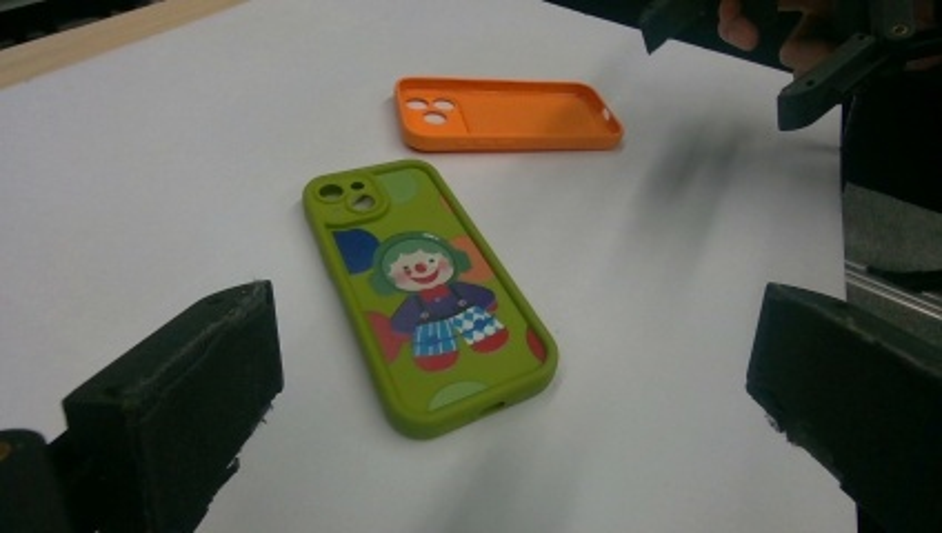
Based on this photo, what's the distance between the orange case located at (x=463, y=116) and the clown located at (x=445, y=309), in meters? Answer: about 0.174 meters
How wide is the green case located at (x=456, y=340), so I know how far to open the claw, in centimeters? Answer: about 7.4 centimeters
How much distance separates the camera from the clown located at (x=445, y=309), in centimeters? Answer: about 21.1 centimeters
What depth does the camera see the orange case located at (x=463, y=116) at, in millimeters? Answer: about 334 millimeters
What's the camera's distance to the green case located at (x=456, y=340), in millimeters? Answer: about 201 millimeters
